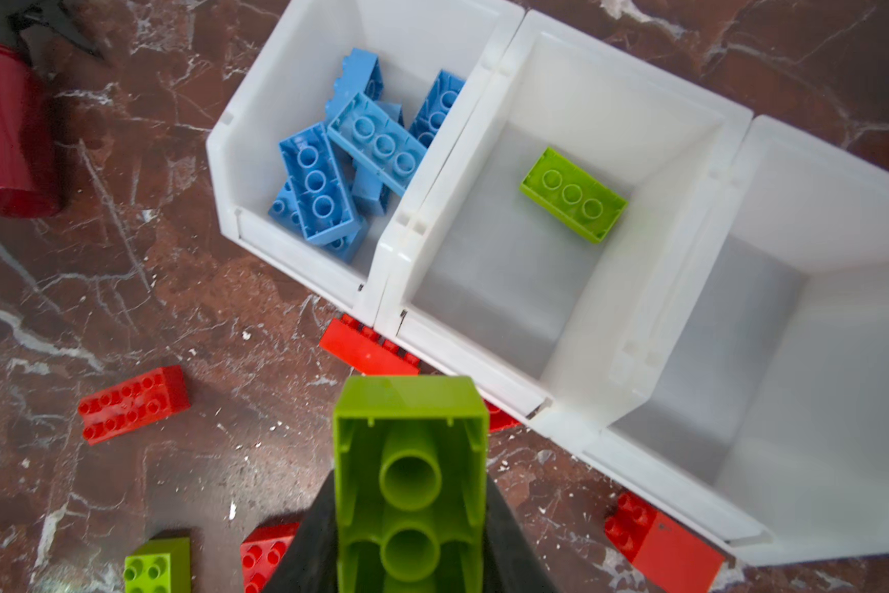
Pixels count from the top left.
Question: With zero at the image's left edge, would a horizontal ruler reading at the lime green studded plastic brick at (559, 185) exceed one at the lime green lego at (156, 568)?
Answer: Yes

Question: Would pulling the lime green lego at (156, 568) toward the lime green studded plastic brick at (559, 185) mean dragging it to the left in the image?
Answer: No

